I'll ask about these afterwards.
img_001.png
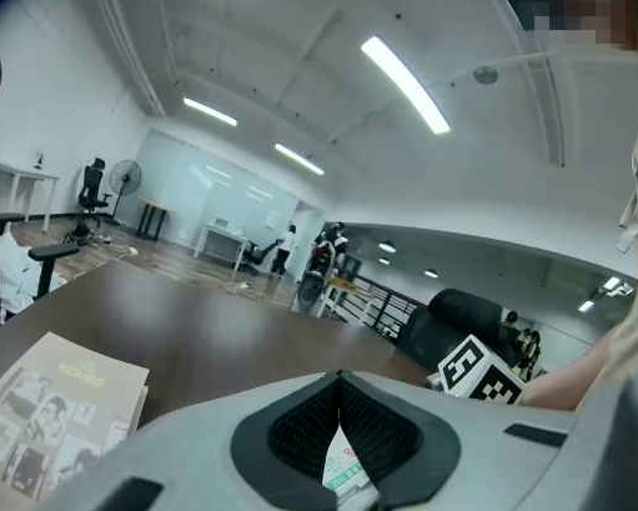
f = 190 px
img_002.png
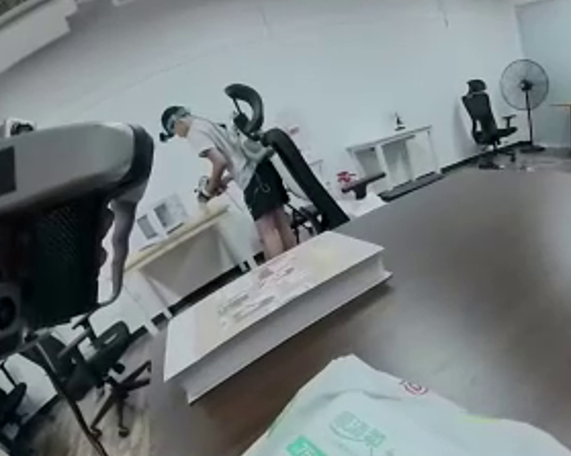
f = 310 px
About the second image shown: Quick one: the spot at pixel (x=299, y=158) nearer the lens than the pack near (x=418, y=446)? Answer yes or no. No.
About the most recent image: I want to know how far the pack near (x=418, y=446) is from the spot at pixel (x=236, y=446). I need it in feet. 0.6 feet.
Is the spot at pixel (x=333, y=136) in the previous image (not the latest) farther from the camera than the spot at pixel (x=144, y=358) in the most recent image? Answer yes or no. Yes.
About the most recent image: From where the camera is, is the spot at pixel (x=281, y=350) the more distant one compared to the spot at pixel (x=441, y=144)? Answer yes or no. No.
